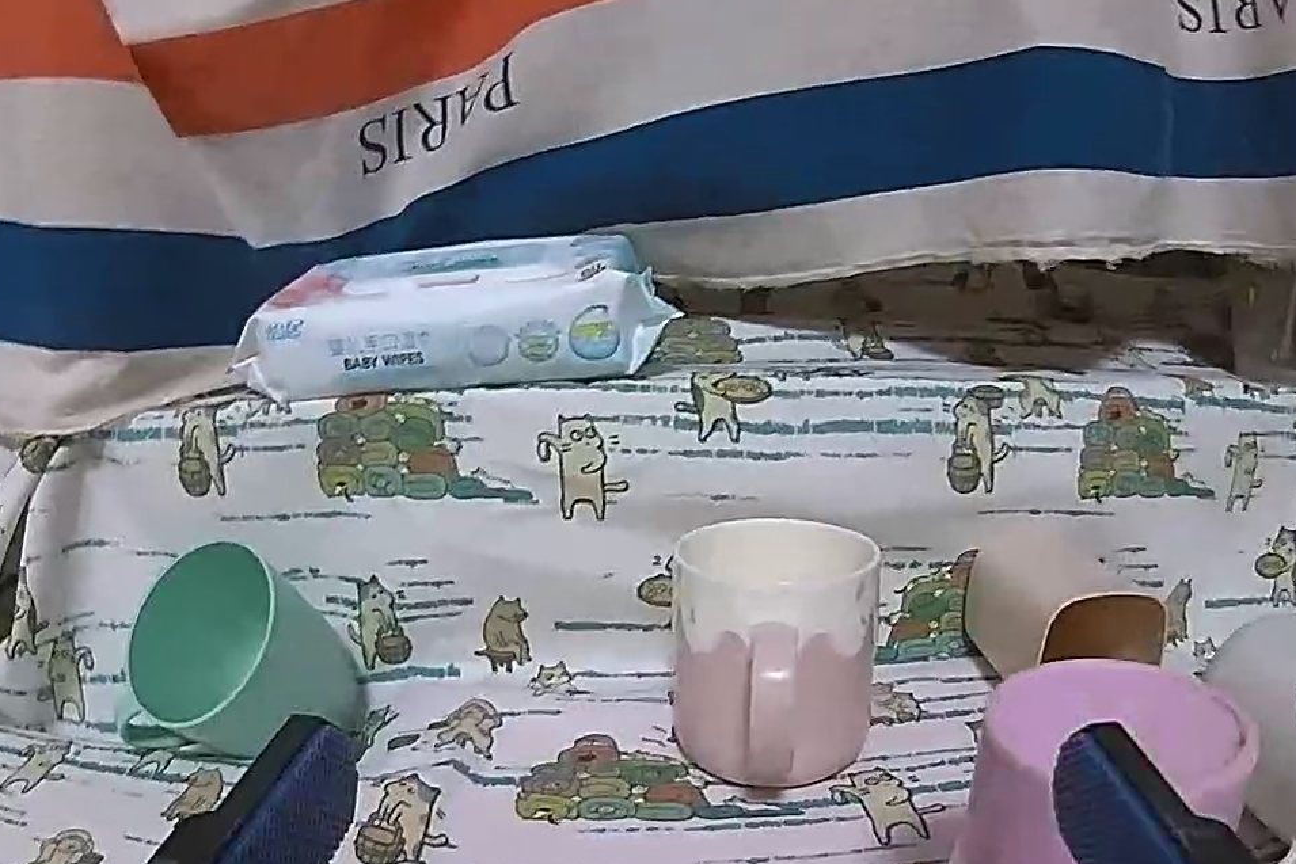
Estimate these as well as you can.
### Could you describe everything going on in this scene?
Several cups and mugs in green, pink and beige are spread out on a white cloth printed with cartoon cats, and a pack of baby wipes lies behind them. A striped fabric in orange, blue and off-white hangs at the back with upside-down lettering on it. Two dark gripper fingers reach in from the bottom edge.

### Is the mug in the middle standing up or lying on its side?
Standing upright

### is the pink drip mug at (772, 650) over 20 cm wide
no

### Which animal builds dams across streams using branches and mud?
The beaver

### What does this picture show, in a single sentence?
It shows a gripper's view of colourful cups and a pack of wipes on a cat-patterned cloth, with a striped fabric behind.

